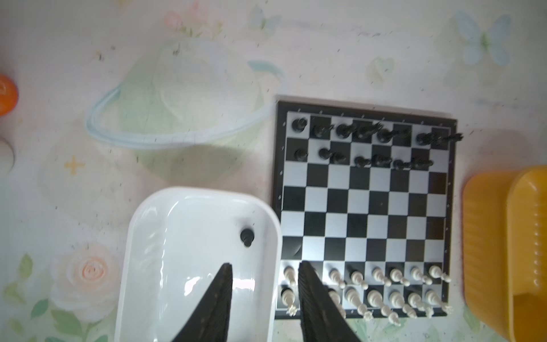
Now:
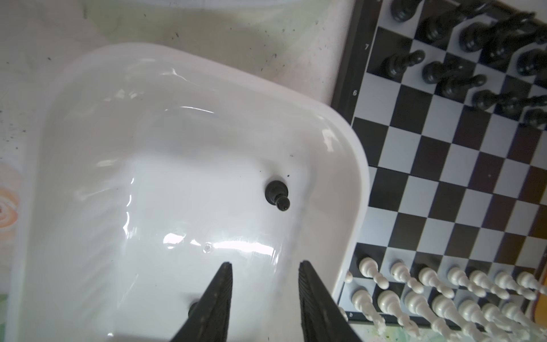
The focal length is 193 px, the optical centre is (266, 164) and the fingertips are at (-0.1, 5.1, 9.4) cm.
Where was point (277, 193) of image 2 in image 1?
[246, 236]
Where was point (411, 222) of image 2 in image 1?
[336, 242]
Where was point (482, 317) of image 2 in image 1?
[405, 303]
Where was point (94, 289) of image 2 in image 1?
[146, 310]
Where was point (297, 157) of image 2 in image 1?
[256, 212]
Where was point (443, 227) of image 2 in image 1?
[359, 242]
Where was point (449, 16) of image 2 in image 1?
[326, 124]
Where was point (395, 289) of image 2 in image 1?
[335, 289]
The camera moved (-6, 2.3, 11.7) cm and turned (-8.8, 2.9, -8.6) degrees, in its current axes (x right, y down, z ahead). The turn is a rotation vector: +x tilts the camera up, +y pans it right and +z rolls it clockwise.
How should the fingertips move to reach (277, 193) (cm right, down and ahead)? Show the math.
Same point in image 1: (246, 236)
Lens distortion: small
With the camera's turn undone = (246, 236) rotated by (8.8, -2.9, 8.6) degrees = (229, 200)
Parallax in x = 229 - 277 = -48 px
Pixels from centre = 229 - 266 = -37 px
Depth = (focal length × move right - pixels from centre × move ahead) / parallax = (193 × (-6) - (-37) × 11.7) / (-48) = (-1158 - (-432.9)) / (-48) = -725.1 / (-48) = 15.1 cm
Right of the camera ≈ 0.8 cm
Down from the camera ≈ 2.1 cm
Offset = (right, down, depth) - fingertips = (0.8, 2.1, 15.1) - (-0.1, 5.1, 9.4) = (0.9, -3.0, 5.7) cm
Between the fingers? no
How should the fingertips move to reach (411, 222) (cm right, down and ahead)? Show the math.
Same point in image 1: (336, 242)
Lens distortion: small
With the camera's turn undone = (336, 242) rotated by (8.8, -2.9, 8.6) degrees = (313, 217)
Parallax in x = 313 - 411 = -98 px
Pixels from centre = 313 - 266 = 47 px
Depth = (focal length × move right - pixels from centre × move ahead) / parallax = (193 × (-6) - 47 × 11.7) / (-98) = (-1158 - 549.9) / (-98) = -1707.9 / (-98) = 17.4 cm
Right of the camera ≈ 13.1 cm
Down from the camera ≈ 4.9 cm
Offset = (right, down, depth) - fingertips = (13.1, 4.9, 17.4) - (-0.1, 5.1, 9.4) = (13.2, -0.2, 8.0) cm
Between the fingers? no
